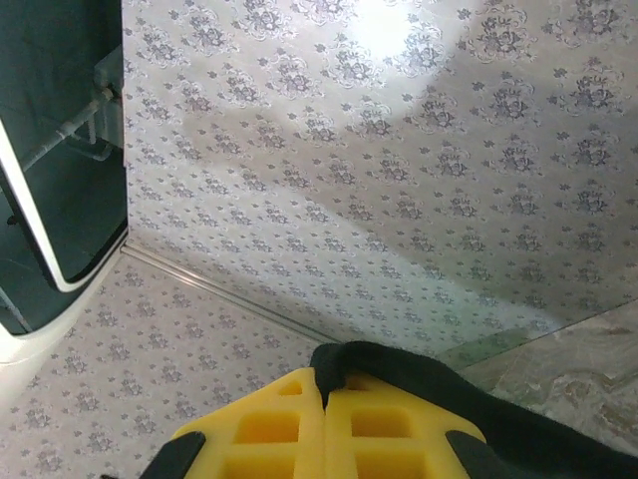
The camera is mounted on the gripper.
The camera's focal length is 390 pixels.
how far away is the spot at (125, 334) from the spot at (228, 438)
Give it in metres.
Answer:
approximately 0.972 metres
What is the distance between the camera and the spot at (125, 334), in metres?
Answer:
approximately 0.907 metres
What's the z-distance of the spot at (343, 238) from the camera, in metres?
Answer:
approximately 0.763 metres
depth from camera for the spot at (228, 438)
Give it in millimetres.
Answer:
approximately 62 millimetres
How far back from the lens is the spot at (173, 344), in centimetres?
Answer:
approximately 93.6 centimetres
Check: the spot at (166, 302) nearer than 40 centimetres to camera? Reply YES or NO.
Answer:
NO
